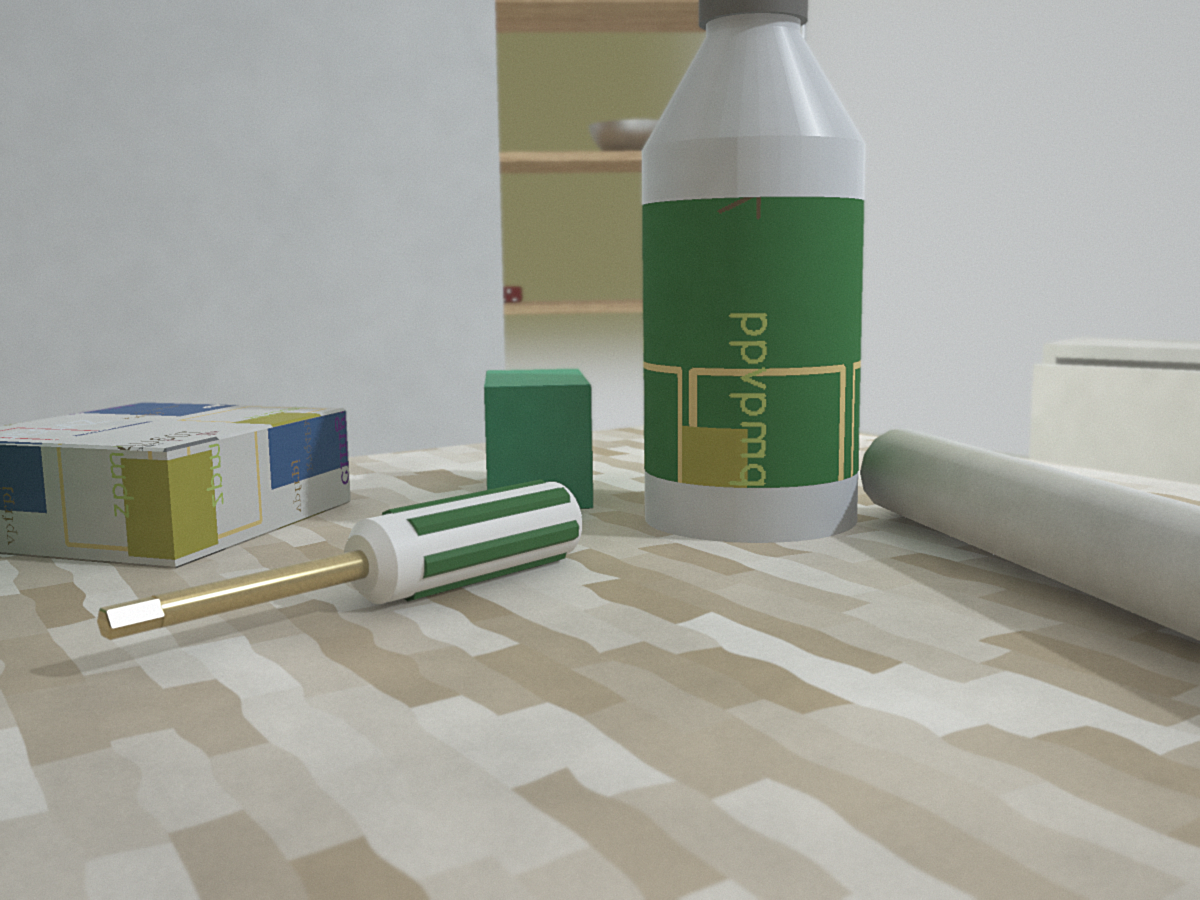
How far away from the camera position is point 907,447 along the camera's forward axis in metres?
0.315

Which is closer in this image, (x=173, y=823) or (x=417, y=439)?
(x=173, y=823)

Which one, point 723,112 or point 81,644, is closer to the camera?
point 81,644

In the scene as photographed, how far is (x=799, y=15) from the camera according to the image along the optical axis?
0.304 meters

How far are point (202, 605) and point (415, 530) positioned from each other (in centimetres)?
4.9

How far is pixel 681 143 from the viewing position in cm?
29.6

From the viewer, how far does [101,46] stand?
2.054ft

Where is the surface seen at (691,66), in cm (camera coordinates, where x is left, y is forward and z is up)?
(-2.5, 31.0, 10.5)

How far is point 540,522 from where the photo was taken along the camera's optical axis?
0.274m

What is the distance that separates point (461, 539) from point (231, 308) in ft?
1.569

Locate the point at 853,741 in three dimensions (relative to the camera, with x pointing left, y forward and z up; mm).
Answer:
(-40, 177, -46)

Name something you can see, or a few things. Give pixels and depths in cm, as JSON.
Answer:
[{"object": "screwdriver", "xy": [391, 557], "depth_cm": 24.4}, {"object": "box", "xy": [166, 480], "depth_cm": 28.2}]

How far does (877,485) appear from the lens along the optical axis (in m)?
0.324

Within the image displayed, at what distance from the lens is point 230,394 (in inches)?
27.10

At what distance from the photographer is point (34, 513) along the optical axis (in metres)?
0.297

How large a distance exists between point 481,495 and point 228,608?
70mm

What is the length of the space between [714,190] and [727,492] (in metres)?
0.079

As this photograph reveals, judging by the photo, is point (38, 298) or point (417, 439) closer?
point (38, 298)
